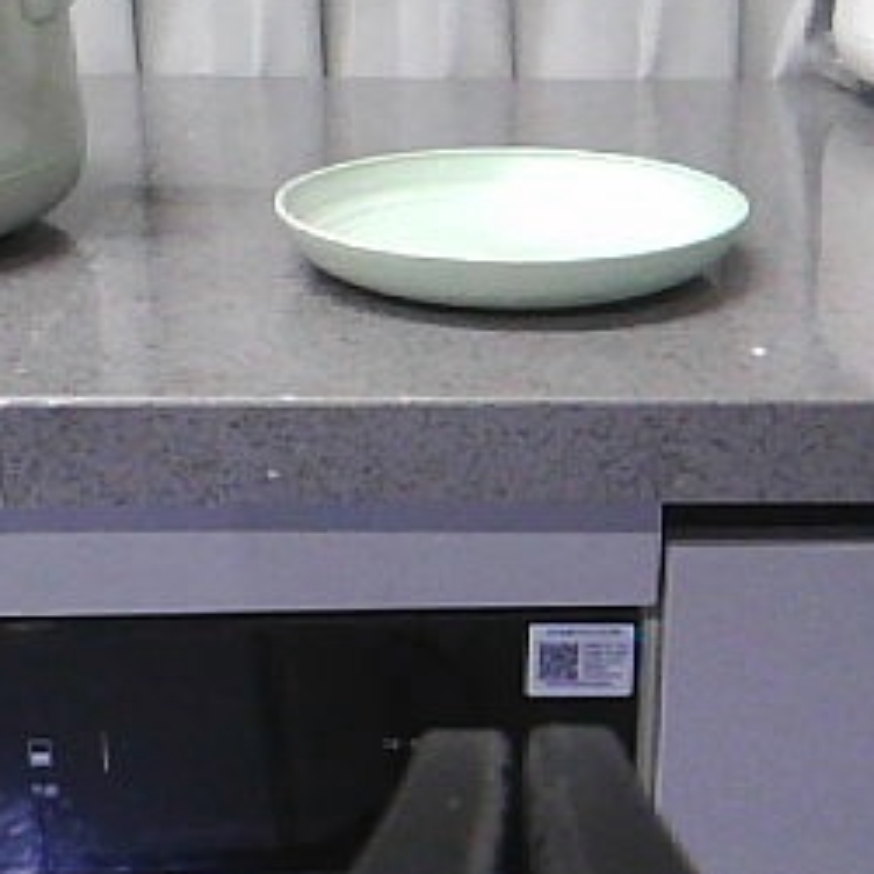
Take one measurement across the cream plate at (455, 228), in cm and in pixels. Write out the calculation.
Physical span ~ 17.7 cm
Edges: (290, 228), (739, 228)
Span in pixels = 739 - 290 = 449 px
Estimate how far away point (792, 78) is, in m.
1.20
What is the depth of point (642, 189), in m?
0.79
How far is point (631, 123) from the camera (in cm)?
103.8
